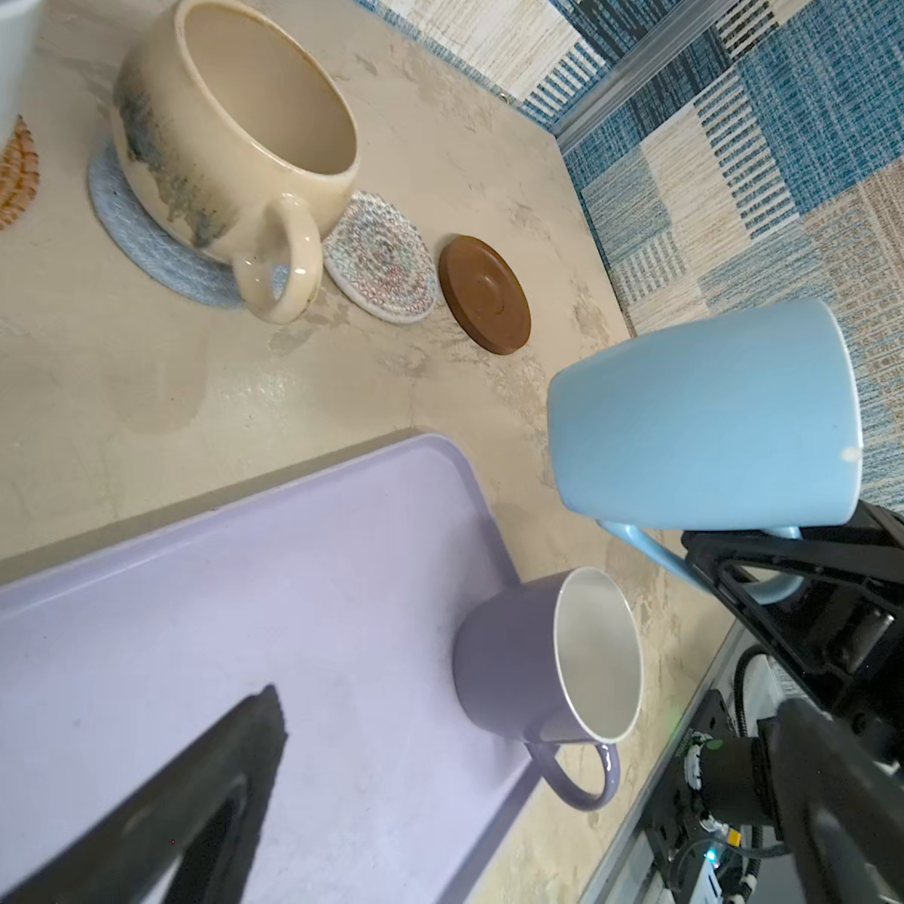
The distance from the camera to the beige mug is 0.209m.
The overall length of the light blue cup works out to 0.106m.
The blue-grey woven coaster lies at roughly 0.262m from the camera.
